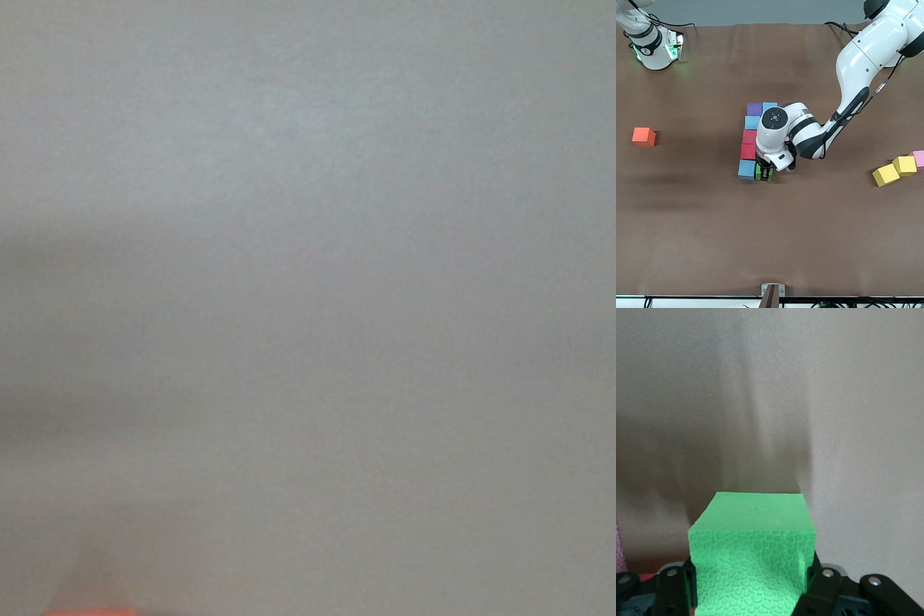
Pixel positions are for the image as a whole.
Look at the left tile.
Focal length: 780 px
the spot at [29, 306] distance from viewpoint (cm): 47.0
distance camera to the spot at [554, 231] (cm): 54.3
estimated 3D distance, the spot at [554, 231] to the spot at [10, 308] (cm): 35.3
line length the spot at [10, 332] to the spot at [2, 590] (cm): 17.9
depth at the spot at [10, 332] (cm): 47.0
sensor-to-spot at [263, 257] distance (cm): 50.1
